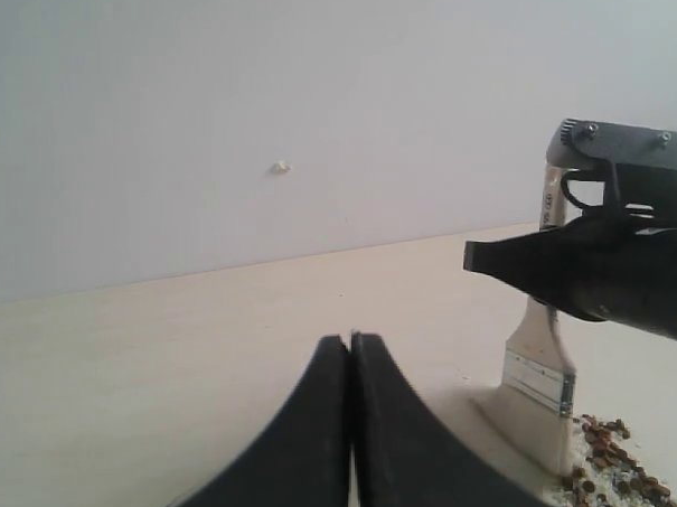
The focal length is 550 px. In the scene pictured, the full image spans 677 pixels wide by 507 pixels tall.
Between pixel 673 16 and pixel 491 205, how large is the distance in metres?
0.352

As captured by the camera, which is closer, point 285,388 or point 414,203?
point 285,388

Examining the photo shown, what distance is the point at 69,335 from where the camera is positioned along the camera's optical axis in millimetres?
583

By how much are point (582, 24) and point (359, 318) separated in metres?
0.489

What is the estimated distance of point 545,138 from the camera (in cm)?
77.2

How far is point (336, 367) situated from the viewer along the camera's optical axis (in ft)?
0.328

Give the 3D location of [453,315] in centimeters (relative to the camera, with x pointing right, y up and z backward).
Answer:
(12.2, -6.5, -58.8)

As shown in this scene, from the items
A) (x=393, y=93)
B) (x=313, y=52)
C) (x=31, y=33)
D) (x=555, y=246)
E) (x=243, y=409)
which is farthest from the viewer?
(x=393, y=93)

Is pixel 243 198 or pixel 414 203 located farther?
pixel 414 203

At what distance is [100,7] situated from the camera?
0.555m

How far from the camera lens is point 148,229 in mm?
668

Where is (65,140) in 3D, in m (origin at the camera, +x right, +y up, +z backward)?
(-0.296, 0.123, -0.600)

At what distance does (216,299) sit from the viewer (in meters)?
0.641

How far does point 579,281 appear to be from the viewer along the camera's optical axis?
28.9 cm

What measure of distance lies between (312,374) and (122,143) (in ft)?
1.937

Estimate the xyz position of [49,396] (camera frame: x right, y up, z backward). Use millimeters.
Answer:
(-250, -124, -491)

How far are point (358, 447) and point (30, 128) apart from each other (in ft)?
2.007

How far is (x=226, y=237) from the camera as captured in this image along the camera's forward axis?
0.701 metres

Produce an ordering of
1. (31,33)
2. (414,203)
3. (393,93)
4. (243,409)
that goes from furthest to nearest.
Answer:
(414,203) > (393,93) > (31,33) > (243,409)

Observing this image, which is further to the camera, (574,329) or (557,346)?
(574,329)

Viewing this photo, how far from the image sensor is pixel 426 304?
610 mm

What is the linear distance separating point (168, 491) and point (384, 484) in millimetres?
371

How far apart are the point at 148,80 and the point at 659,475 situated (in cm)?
58.5
